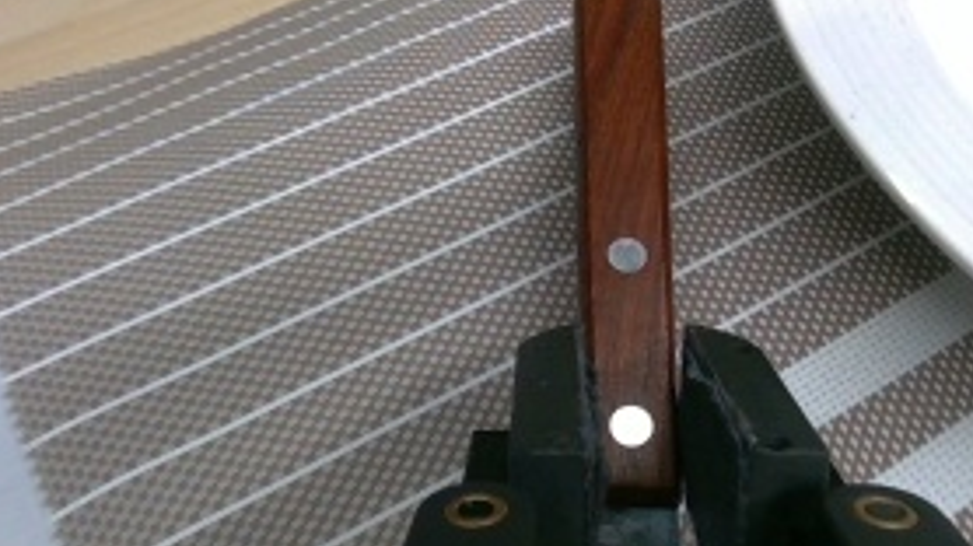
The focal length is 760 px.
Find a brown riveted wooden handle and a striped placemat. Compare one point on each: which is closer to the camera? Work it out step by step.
Brown riveted wooden handle: pixel (621, 47), depth ~ 11.4 cm
Striped placemat: pixel (271, 201), depth ~ 14.1 cm
Compare the depths: 11.4 < 14.1
Closer: brown riveted wooden handle
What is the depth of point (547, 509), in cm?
7.5
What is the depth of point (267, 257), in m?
0.14
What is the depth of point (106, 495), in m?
0.12
